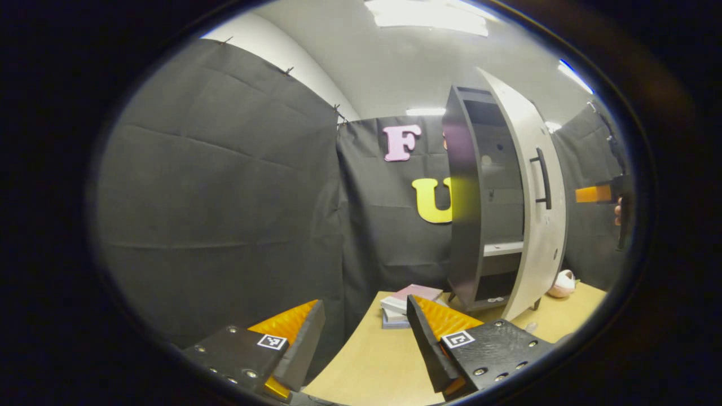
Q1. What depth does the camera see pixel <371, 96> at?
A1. Roughly 99.6 inches

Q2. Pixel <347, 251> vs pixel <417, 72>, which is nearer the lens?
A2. Pixel <347, 251>

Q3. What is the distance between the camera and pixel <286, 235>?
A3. Roughly 30.5 inches

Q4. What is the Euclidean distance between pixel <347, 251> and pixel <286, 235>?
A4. Roughly 19.1 inches

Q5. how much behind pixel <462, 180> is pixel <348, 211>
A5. Roughly 23.8 inches

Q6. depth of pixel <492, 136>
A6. Roughly 27.5 inches

